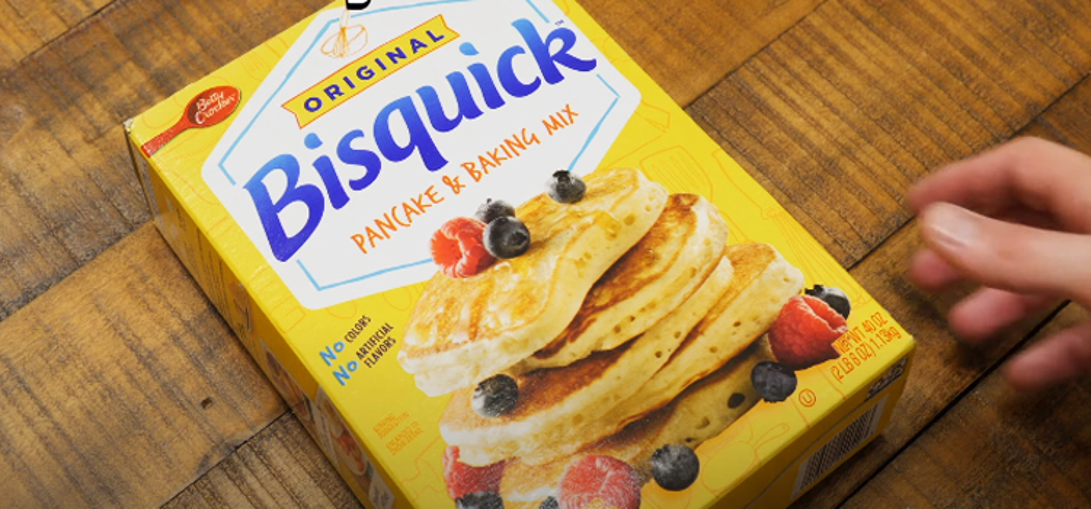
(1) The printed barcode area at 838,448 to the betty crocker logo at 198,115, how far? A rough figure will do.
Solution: 26 centimeters
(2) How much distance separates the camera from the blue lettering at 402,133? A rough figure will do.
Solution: 59 centimeters
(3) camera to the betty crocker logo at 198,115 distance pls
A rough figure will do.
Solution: 59 centimeters
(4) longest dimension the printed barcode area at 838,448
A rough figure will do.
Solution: 5 centimeters
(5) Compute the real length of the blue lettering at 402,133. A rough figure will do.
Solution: 13 centimeters
